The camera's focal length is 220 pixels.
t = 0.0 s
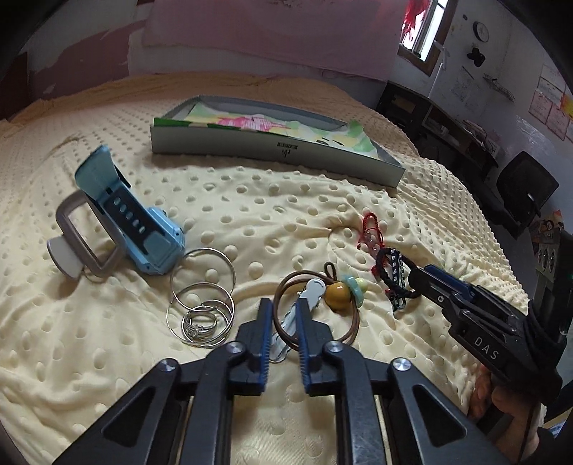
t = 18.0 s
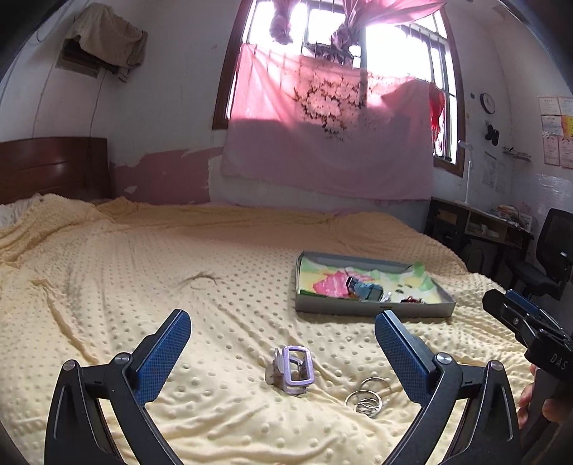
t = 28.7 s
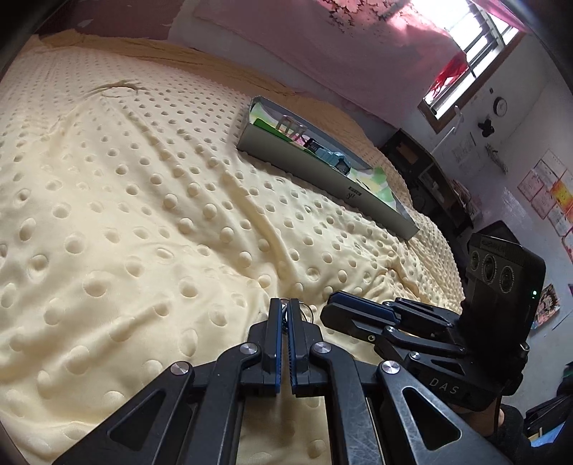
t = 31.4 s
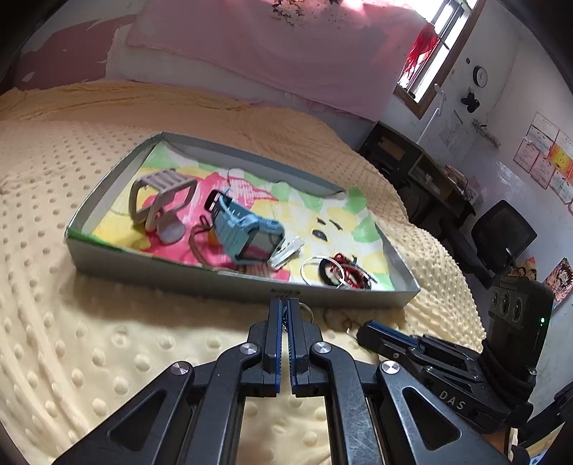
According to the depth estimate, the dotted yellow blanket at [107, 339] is 9.2 centimetres from the camera.
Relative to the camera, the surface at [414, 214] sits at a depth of 106.3 centimetres.
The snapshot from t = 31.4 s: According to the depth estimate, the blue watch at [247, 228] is 15.9 centimetres from the camera.
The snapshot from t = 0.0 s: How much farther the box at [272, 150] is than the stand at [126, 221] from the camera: 13.2 centimetres.
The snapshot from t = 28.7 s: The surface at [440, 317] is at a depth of 15.3 centimetres.
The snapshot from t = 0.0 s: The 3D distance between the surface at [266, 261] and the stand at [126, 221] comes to 9.4 centimetres.
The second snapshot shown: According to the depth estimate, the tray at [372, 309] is 36.1 centimetres from the camera.
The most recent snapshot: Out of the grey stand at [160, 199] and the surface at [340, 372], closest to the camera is the surface at [340, 372].
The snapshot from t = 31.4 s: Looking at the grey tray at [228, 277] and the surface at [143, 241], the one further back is the surface at [143, 241].
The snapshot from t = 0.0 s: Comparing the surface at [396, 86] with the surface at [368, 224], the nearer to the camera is the surface at [368, 224].
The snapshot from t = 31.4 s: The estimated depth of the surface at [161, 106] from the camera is 55.9 centimetres.
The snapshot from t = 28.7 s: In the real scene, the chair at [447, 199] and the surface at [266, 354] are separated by 171.2 centimetres, point to point.
